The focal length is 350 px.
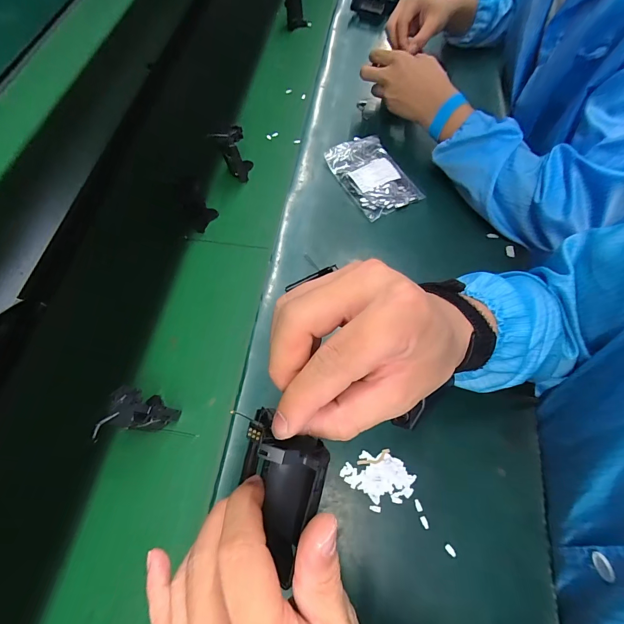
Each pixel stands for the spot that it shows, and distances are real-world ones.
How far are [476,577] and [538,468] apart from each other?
124 millimetres

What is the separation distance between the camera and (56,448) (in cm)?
66.1

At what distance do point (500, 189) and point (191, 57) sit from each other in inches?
37.85

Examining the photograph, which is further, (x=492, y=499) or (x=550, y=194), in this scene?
(x=550, y=194)

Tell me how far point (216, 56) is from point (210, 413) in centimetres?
94.8

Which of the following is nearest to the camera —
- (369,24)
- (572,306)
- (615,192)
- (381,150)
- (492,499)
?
(572,306)

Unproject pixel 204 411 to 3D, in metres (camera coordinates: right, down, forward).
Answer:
(-0.128, 0.118, 0.411)

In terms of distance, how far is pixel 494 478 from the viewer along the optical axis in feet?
1.191

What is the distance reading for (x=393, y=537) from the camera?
0.345m

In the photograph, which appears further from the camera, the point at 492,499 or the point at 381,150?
the point at 381,150

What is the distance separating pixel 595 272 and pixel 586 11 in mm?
343

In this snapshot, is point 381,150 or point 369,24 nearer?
point 381,150

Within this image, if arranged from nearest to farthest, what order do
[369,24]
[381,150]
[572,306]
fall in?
[572,306] < [381,150] < [369,24]

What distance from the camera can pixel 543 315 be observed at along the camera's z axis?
300 mm

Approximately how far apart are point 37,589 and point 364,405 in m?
0.710

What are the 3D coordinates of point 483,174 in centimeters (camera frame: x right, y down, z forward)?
(22.8, -18.3, 46.1)

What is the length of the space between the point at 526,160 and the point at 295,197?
0.314m

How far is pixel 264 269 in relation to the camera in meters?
0.483

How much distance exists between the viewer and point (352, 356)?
0.154m

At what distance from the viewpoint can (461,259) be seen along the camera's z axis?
50.5 centimetres

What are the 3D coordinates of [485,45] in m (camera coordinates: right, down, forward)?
(0.319, -0.490, 0.638)

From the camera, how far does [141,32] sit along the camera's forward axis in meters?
0.936

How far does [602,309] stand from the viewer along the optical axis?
290 mm
